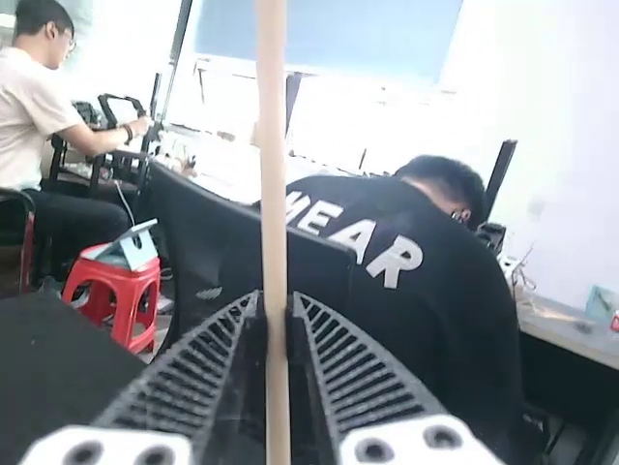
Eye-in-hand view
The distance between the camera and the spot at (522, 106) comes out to 173 cm.
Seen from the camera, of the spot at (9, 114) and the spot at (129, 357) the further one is the spot at (9, 114).
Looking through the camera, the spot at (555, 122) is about 169 cm away.
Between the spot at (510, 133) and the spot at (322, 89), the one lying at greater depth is the spot at (322, 89).
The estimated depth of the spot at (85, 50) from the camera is 192 cm.
